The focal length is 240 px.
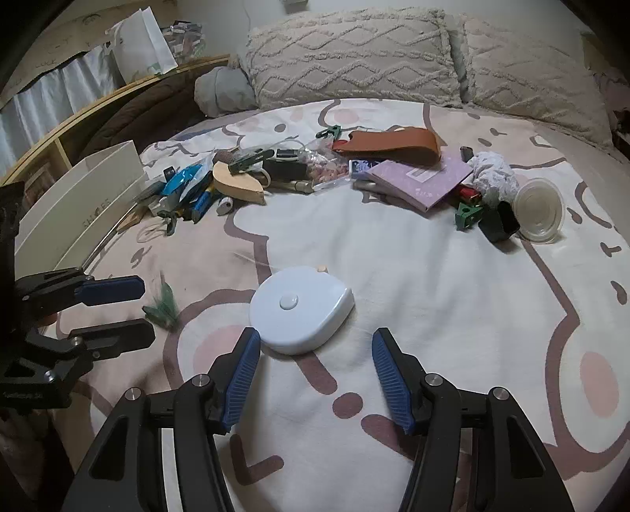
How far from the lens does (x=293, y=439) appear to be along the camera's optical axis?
0.087 metres

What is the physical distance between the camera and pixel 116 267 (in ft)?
0.715

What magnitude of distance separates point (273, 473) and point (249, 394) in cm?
4.2

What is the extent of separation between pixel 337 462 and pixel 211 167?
1.045ft

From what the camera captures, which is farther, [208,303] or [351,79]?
[351,79]

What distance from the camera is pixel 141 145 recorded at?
58.9 centimetres

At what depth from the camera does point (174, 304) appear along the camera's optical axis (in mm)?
156

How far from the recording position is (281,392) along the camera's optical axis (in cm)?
10.4

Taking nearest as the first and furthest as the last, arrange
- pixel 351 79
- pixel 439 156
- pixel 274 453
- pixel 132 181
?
pixel 274 453 < pixel 439 156 < pixel 132 181 < pixel 351 79

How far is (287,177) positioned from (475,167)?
0.188 metres

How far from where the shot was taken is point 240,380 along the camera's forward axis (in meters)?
0.084

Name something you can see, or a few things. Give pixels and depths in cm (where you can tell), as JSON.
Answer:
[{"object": "plastic cup", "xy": [540, 213]}, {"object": "purple booklet", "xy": [421, 177], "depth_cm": 18.2}, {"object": "white box container", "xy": [78, 204]}, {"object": "white round tape measure", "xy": [301, 309], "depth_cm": 12.4}]

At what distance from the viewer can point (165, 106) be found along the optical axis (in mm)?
611

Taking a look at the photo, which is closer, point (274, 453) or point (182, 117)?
point (274, 453)

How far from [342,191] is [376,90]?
0.584 metres

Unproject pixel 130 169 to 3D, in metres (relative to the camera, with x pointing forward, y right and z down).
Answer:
(0.294, -0.316, -0.171)

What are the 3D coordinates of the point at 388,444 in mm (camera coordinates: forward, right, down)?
(79, 30, 72)

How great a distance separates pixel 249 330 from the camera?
115 mm
